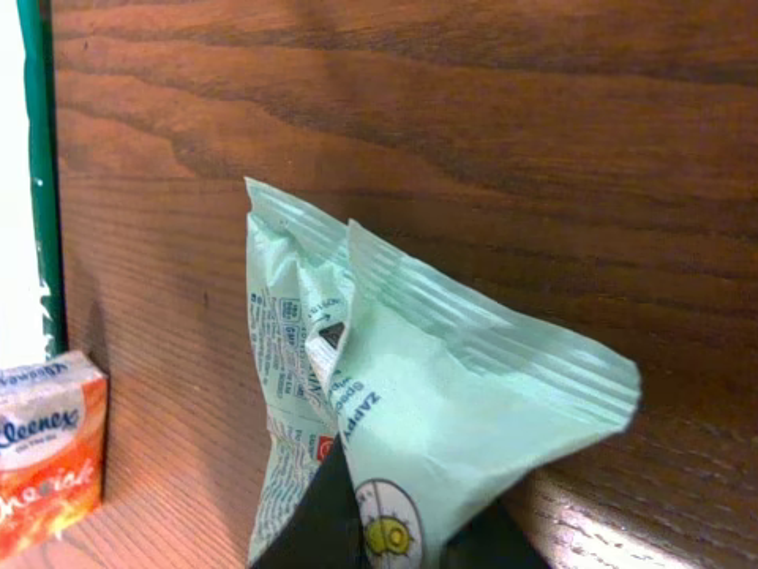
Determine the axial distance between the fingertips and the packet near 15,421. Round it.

Still 3 inches.

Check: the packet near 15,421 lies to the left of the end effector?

Yes

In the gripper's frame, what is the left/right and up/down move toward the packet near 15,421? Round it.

Move 5 inches to the left and 2 inches down.

